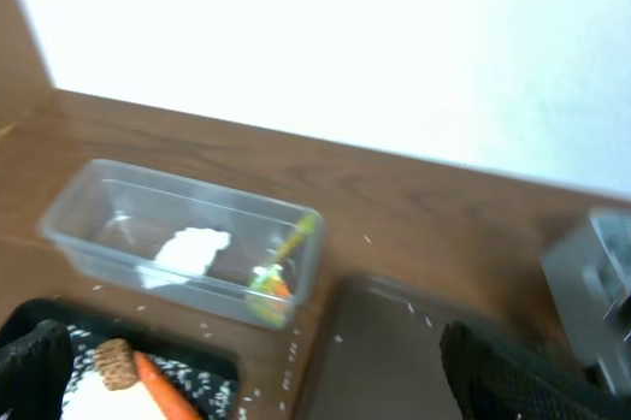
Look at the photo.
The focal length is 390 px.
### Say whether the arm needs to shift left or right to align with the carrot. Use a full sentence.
The lateral correction needed for the carrot is to the left.

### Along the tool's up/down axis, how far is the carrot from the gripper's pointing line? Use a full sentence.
The vertical component of the carrot's offset from the gripper axis, in the wrist image, is 286 millimeters down.

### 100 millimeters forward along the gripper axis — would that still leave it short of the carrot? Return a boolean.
true

